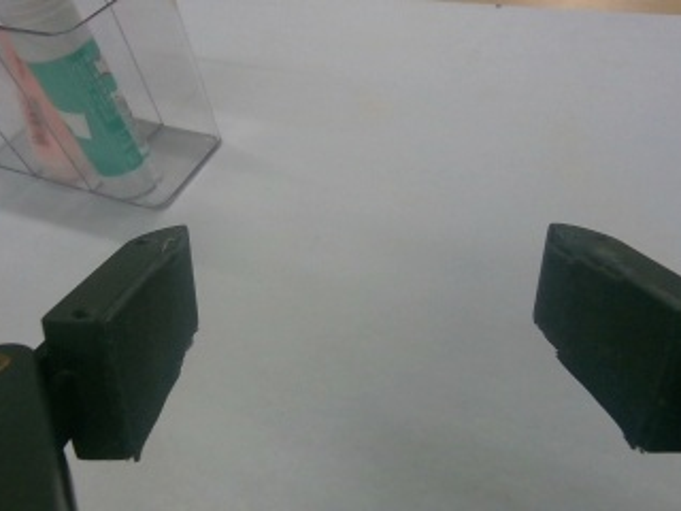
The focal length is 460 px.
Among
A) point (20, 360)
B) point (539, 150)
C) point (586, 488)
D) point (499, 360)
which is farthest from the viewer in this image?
point (539, 150)

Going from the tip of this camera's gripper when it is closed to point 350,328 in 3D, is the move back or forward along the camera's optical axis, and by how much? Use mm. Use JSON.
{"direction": "forward", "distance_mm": 61}

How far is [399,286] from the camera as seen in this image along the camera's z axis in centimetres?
18.3

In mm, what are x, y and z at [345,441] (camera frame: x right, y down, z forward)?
(2, 60, 148)

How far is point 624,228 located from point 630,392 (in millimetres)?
141

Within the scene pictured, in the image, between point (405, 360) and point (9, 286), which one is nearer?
point (405, 360)

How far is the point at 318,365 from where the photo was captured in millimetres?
165

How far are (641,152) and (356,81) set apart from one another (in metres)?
0.155

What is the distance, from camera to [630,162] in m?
0.219

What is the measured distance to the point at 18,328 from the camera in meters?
0.183

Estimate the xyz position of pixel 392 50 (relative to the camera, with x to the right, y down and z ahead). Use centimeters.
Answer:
(3.3, -13.1, 29.5)

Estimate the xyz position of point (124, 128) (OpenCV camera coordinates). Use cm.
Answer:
(-8.8, -5.2, 18.6)

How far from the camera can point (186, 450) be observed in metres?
0.149

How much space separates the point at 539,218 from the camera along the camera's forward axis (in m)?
0.200

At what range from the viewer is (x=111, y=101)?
0.577 ft

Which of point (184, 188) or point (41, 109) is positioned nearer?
point (41, 109)

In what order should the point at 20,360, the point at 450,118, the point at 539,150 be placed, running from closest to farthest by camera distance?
the point at 20,360, the point at 539,150, the point at 450,118

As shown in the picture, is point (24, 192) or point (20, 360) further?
point (24, 192)

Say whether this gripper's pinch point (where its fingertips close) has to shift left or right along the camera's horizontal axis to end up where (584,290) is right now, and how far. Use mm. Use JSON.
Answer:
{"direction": "right", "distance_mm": 38}

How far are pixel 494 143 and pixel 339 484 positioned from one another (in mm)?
174

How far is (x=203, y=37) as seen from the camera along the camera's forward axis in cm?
32.4

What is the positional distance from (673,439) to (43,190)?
27.0 cm

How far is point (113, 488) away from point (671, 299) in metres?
0.157

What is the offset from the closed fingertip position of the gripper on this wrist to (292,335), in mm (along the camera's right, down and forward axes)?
(-25, 21, 61)

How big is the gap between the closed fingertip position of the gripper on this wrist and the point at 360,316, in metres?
0.065

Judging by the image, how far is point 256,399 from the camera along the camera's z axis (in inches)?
6.25

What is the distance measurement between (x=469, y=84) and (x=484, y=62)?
0.98 inches
